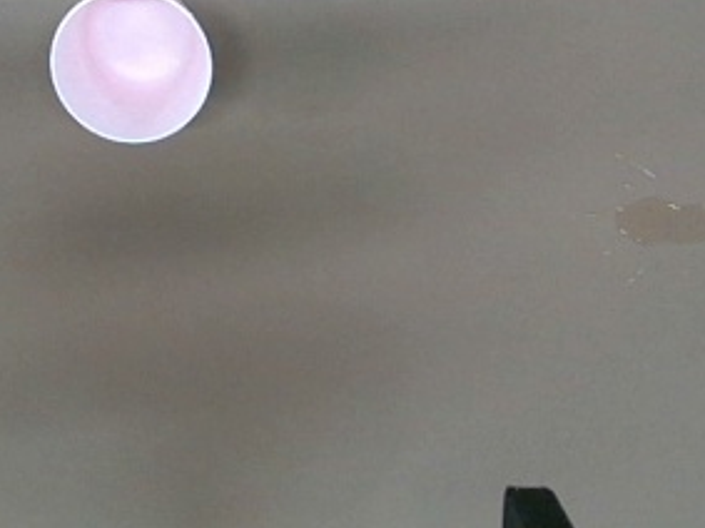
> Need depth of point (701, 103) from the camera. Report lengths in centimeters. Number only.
58.7
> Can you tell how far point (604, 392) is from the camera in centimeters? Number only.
66.6
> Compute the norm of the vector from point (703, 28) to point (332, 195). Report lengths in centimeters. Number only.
23.9
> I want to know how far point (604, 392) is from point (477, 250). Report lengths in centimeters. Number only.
14.1
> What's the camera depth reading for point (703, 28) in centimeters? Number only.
56.7
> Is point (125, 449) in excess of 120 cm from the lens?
No
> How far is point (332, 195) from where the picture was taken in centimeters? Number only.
57.8
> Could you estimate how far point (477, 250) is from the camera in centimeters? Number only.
60.8
